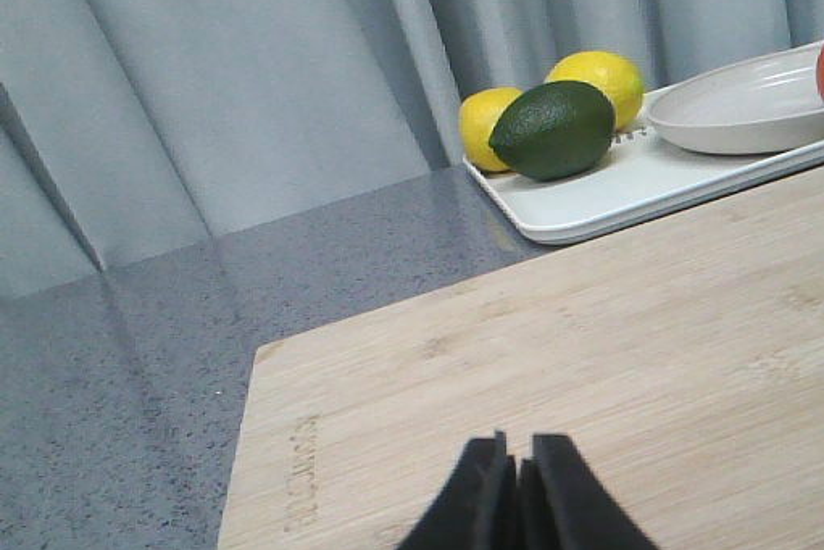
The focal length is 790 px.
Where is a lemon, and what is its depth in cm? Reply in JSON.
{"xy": [481, 108], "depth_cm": 58.2}
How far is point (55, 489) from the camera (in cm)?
33.1
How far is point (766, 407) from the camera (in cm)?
23.3
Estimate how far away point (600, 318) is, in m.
0.31
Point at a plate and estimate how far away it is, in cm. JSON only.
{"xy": [753, 105], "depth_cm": 60.1}
